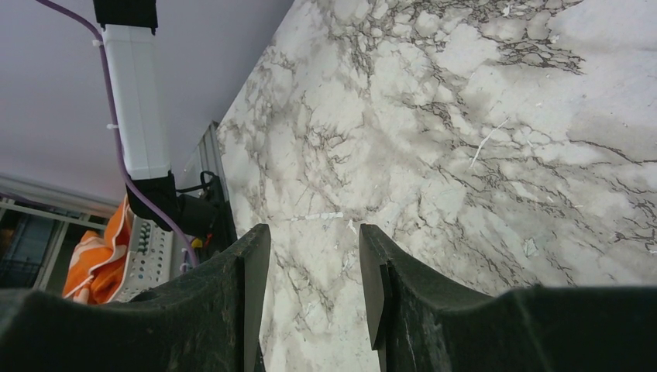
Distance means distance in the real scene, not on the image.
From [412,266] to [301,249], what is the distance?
0.29 meters

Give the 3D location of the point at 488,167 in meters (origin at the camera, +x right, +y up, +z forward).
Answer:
(0.112, 0.015, 0.238)

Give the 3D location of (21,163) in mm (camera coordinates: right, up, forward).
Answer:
(-630, 51, 674)

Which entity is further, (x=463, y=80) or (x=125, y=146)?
(x=125, y=146)

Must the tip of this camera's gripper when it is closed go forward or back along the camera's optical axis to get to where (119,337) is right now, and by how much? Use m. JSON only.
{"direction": "back", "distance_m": 0.103}

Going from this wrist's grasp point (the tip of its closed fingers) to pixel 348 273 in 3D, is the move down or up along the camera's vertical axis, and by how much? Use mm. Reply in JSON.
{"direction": "down", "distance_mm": 59}

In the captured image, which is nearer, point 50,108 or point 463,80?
point 463,80

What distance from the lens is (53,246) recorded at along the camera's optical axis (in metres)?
2.01

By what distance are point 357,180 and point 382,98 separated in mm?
90

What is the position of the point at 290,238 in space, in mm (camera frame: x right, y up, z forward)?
(-48, -58, 394)

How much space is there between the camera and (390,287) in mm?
84

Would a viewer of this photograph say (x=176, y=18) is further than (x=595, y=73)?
Yes

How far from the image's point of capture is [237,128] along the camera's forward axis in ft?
2.10

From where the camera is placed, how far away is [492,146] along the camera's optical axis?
241 millimetres

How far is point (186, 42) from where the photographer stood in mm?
645

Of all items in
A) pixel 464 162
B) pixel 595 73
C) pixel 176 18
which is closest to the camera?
pixel 595 73

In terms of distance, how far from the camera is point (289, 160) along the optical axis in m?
0.45

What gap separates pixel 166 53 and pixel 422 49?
1.748 ft

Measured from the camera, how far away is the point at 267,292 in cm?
39.3

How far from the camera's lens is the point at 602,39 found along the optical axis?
0.686 feet

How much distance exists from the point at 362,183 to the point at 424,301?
0.27 m

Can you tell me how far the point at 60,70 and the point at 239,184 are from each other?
40.4cm

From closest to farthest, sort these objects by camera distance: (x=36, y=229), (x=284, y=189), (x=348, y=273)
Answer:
1. (x=348, y=273)
2. (x=284, y=189)
3. (x=36, y=229)

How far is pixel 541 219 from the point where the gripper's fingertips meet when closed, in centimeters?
14.5

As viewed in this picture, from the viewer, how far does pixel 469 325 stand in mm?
44

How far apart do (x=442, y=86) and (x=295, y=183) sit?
0.21 m

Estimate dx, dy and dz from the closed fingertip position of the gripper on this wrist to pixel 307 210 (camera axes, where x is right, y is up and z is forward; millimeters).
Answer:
(-20, -7, 235)
